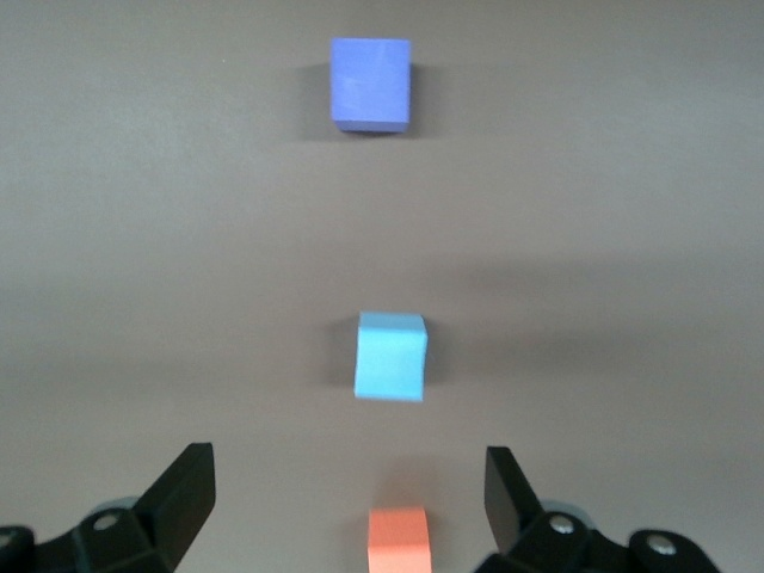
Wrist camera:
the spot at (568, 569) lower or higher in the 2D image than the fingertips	lower
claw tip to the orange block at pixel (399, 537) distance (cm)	35.2
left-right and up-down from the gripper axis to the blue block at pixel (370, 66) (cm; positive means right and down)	(+0.2, -20.6)
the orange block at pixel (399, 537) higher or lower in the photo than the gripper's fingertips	lower
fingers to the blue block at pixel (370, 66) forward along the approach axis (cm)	21.2
